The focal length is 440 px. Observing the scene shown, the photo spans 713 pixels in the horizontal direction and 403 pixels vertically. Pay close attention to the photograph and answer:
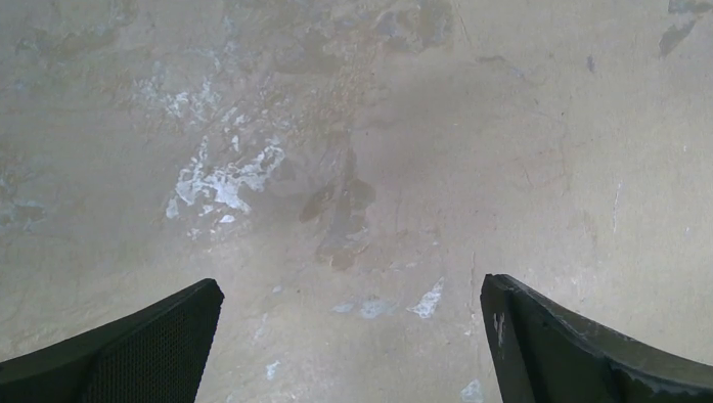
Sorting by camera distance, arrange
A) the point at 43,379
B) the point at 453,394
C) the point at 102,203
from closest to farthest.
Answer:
the point at 43,379 < the point at 102,203 < the point at 453,394

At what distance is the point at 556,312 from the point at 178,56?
0.250 m

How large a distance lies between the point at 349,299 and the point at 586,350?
20.6 centimetres

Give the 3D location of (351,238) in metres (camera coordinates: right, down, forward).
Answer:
(-0.003, 0.024, 0.279)

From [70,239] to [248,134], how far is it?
12.1cm

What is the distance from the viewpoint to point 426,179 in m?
0.281

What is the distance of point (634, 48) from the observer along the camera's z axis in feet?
0.947

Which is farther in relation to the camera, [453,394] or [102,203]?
[453,394]

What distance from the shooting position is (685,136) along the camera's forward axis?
0.964 feet

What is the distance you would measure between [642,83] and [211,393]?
1.150 ft

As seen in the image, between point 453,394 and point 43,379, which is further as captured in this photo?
point 453,394

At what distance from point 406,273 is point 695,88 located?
0.788 feet

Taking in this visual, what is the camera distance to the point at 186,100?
0.880 ft

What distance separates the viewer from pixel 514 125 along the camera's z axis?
284mm

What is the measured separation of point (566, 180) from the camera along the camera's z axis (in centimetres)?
28.8

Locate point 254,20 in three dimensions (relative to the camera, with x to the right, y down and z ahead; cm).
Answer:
(-6.1, -10.9, 27.0)

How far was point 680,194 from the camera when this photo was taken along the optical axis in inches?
11.62

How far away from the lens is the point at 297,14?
10.69 inches

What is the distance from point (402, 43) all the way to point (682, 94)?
200mm

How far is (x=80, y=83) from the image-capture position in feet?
0.865

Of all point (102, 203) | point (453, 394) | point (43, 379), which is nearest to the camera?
point (43, 379)

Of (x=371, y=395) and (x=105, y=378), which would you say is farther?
(x=371, y=395)

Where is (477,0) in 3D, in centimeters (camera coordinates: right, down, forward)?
(7.8, -12.9, 28.0)
